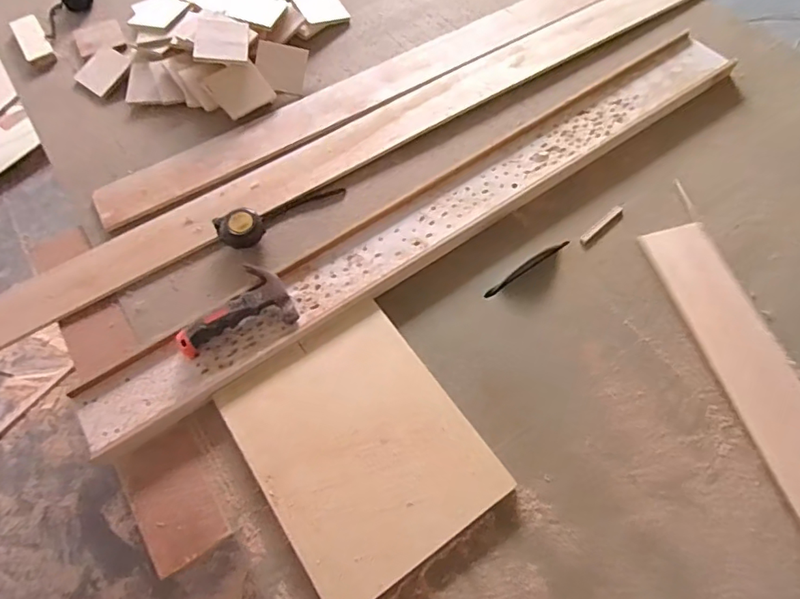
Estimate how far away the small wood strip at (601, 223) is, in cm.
80.0
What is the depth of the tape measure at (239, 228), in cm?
80.9
